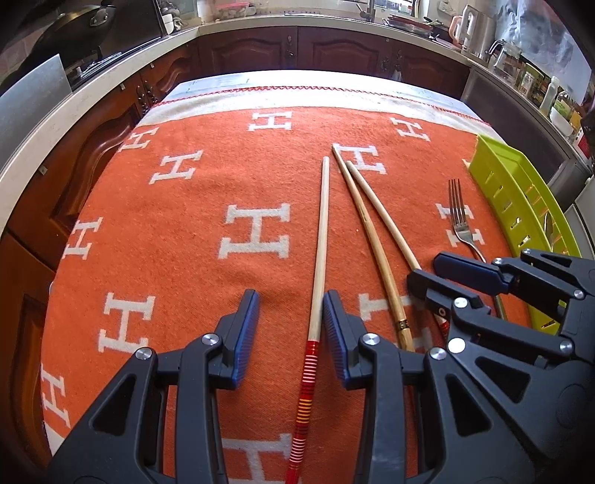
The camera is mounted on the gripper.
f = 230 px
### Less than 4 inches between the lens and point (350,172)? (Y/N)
N

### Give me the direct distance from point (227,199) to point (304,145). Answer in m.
approximately 0.095 meters

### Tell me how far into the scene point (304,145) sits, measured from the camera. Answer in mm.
approximately 211 millimeters

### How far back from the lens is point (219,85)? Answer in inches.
approximately 12.8 inches

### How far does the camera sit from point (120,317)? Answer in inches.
approximately 4.6 inches

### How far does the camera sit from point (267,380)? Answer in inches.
approximately 4.1 inches

